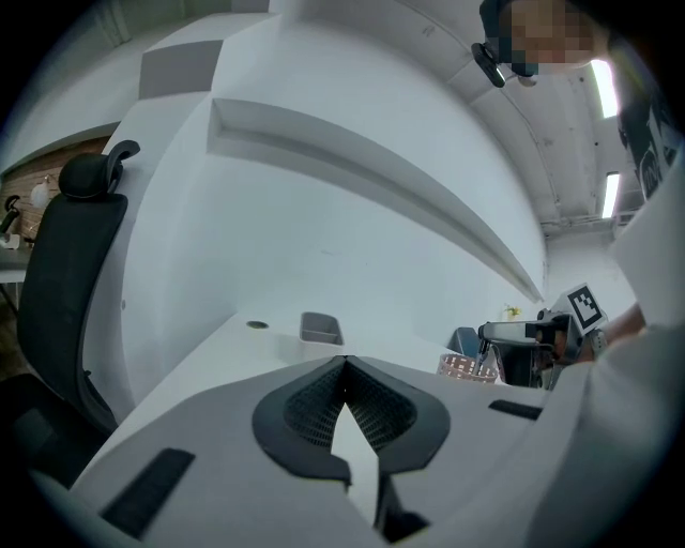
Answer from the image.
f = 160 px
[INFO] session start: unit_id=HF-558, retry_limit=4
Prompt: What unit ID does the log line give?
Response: HF-558

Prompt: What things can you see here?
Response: I can see a black chair with a headrest, a white table, a small grey container, a basket with holes, a black-and-white square tag, ceiling lights and part of a person.

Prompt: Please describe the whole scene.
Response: This is a wide, fisheye view of a white-walled room, with dark gripper jaws in front and a white table beyond them. A black chair stands on the left, while a basket and another device with a black-and-white square tag are on the right. Part of a person with a blurred face is at the top right, near bright ceiling lights.

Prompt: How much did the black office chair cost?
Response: The photo doesn't show what the chair cost, so I can't tell.

Prompt: How far apart, point to point, are the point at (249, 155) and the point @ (469, 368)? (Unit: cm)
Response: 90 cm

